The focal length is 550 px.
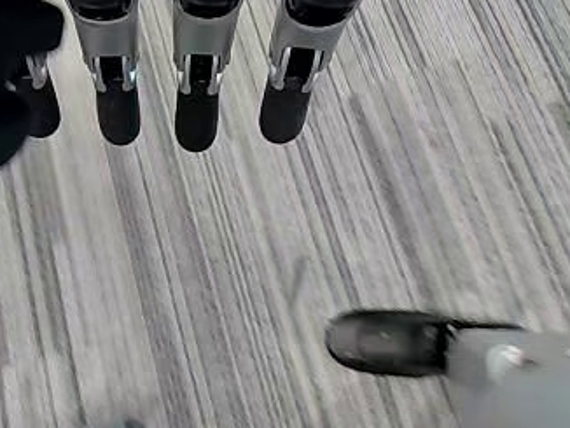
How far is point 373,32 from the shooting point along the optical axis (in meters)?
0.660

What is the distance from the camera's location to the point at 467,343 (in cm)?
49.6

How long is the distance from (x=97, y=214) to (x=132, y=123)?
46.0 cm

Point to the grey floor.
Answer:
(427,75)

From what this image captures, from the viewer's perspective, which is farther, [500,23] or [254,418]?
[500,23]

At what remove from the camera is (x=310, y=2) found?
0.444 feet

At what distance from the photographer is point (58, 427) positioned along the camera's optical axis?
548 mm

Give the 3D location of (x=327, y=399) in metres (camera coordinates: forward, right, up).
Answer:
(0.552, 0.042, -0.186)

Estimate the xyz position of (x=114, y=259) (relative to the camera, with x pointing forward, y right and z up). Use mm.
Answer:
(597, -193, -51)

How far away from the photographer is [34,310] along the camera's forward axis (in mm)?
585

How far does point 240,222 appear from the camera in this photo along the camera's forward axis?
0.605 metres

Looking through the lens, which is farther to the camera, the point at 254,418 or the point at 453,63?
the point at 453,63

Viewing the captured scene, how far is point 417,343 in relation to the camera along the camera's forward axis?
1.746 ft

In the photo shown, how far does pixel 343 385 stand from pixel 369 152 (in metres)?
0.246

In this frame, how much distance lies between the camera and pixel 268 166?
62.1 cm

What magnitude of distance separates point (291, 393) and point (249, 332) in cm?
7.4

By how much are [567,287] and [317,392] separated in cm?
25.5
